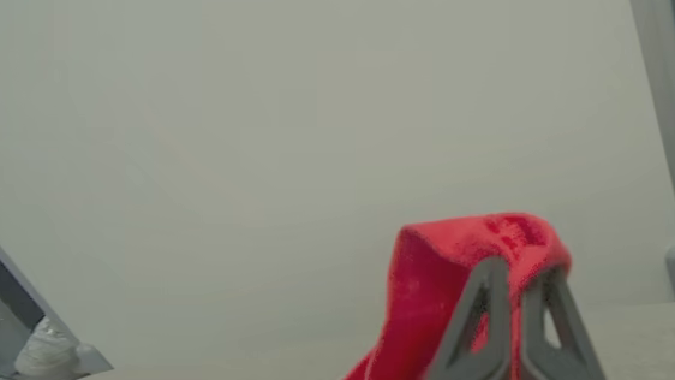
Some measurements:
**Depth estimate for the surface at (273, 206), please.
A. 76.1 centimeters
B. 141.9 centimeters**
A

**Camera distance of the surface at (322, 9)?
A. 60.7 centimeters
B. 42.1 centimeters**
A

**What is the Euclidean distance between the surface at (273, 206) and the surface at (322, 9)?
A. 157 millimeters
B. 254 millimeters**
B

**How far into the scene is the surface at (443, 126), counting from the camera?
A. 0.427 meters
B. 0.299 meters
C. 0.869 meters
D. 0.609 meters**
D

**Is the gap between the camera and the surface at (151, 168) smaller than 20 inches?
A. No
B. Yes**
A

